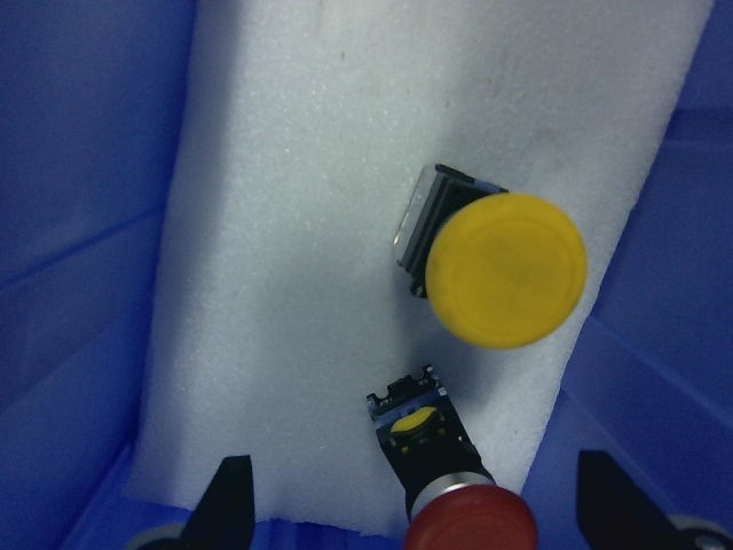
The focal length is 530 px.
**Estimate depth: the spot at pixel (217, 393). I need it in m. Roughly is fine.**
around 0.21 m

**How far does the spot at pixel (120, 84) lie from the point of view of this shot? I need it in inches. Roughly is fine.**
around 5 in

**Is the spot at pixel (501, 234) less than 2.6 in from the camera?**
no

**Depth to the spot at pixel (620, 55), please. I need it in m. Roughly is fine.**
around 0.19 m

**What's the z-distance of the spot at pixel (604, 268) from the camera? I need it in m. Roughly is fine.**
around 0.21 m

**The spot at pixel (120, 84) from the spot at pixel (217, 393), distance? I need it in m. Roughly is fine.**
around 0.12 m

